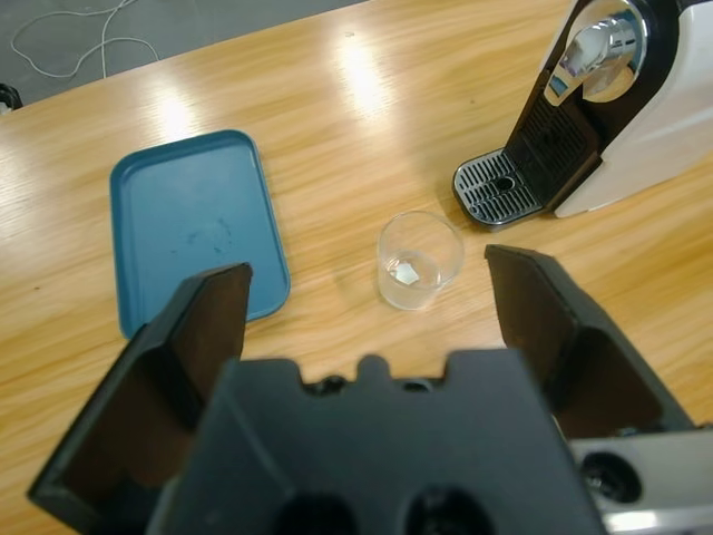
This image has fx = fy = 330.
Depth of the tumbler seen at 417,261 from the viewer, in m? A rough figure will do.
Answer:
0.35 m
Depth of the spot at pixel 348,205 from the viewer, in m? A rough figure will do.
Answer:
0.38 m
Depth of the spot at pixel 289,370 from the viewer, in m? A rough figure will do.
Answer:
0.06 m
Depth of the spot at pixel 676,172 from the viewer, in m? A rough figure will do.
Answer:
0.36 m
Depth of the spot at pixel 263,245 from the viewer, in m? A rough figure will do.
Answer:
0.36 m
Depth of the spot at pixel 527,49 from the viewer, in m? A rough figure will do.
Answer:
0.44 m
